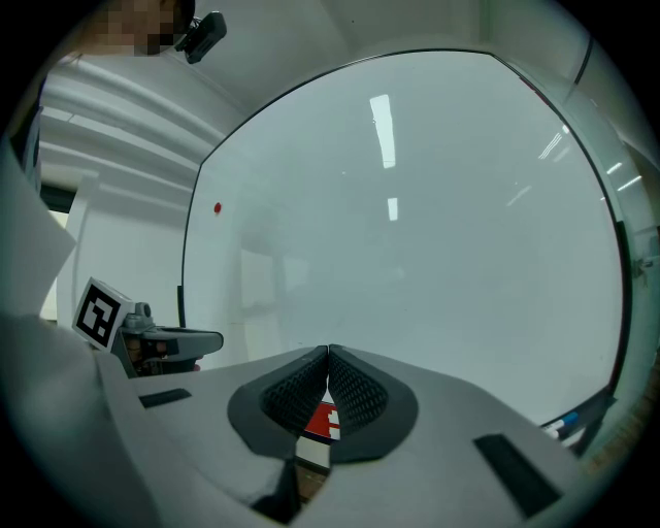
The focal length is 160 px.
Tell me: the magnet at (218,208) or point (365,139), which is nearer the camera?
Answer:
Point (365,139).
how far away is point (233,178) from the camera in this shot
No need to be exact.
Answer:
364 mm.
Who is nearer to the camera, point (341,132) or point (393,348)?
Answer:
Point (393,348).
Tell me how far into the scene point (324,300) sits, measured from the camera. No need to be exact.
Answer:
218 mm.
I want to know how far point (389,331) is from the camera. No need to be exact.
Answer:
179 mm.
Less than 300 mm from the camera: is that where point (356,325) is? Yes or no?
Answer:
Yes.
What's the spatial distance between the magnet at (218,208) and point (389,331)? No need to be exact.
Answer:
506 mm.
